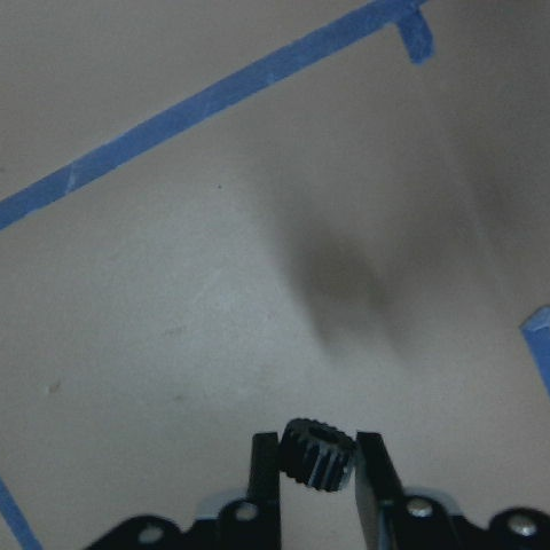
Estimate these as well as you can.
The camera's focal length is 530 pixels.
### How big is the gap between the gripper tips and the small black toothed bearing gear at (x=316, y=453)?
16 millimetres from the fingertips.

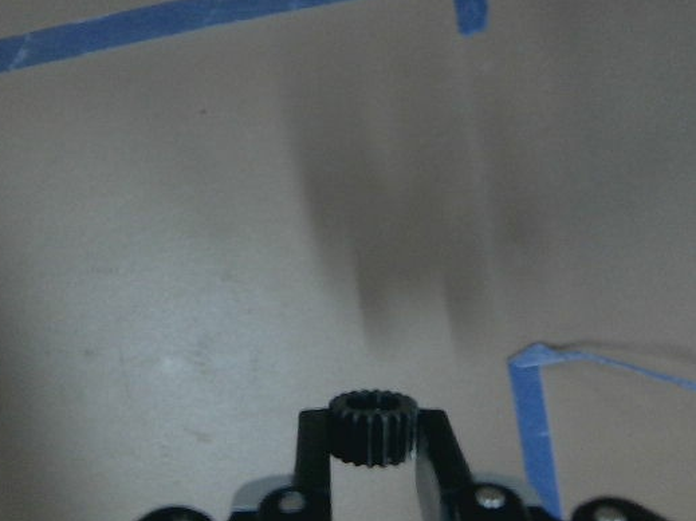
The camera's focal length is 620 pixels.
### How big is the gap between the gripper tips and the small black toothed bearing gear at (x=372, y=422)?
16 millimetres from the fingertips.

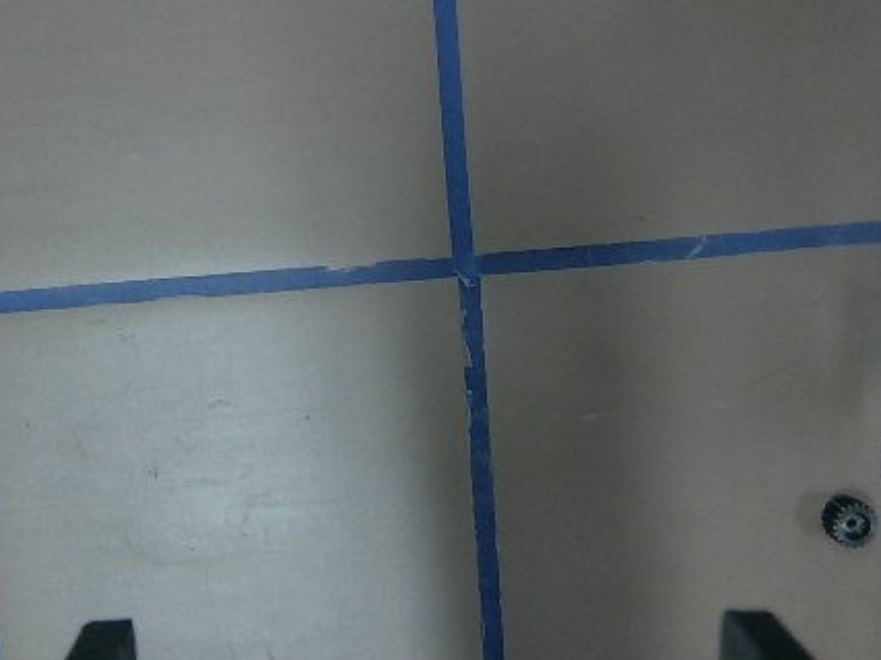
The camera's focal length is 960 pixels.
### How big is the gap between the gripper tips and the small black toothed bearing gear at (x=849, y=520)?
359 millimetres from the fingertips.

